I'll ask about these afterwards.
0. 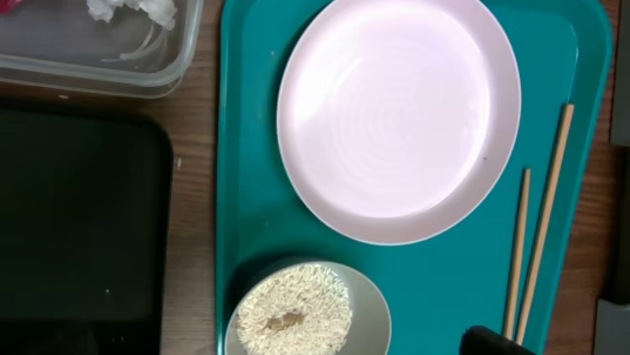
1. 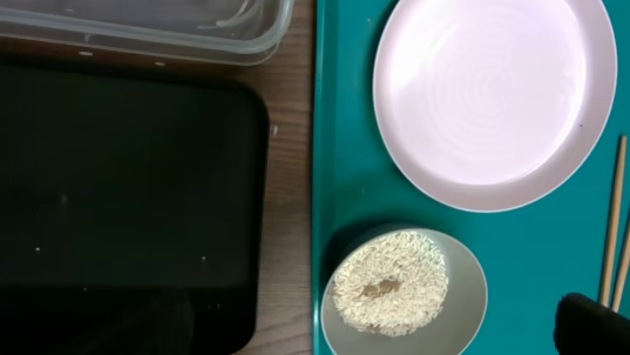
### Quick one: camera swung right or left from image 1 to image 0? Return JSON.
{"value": "right"}

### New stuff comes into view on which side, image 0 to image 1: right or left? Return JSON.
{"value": "left"}

